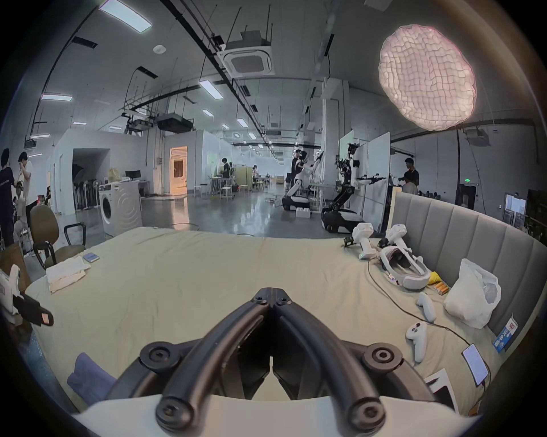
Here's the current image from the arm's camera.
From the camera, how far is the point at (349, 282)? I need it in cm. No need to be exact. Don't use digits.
Fifty-six centimetres
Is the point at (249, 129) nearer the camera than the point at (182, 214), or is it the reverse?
The point at (182, 214)
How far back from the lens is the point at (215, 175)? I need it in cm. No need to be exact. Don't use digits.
Six hundred ninety-three centimetres
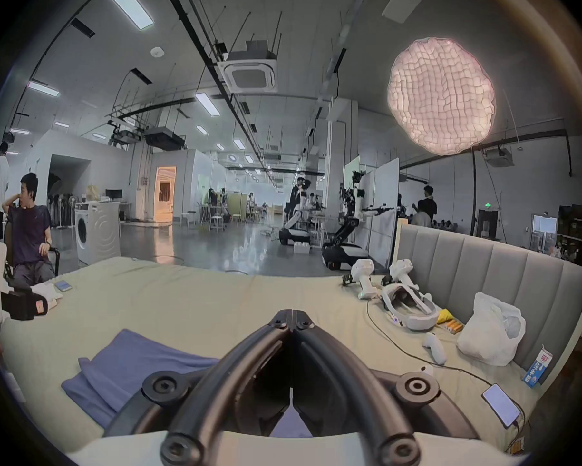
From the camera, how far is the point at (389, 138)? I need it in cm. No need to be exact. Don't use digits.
Six hundred eight centimetres
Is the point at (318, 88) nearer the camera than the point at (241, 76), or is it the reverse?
The point at (241, 76)
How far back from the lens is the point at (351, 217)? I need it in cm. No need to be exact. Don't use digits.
Two hundred sixty-five centimetres
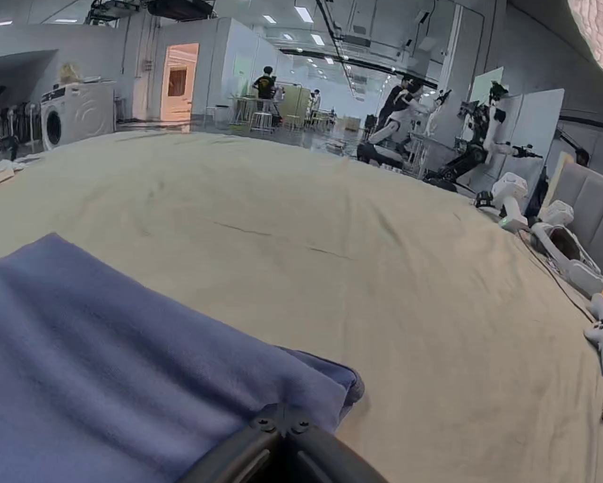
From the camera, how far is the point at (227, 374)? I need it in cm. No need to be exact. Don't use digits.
Eleven centimetres
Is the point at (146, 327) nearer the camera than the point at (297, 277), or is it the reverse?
The point at (146, 327)
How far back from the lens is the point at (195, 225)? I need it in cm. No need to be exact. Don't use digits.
Twenty-seven centimetres
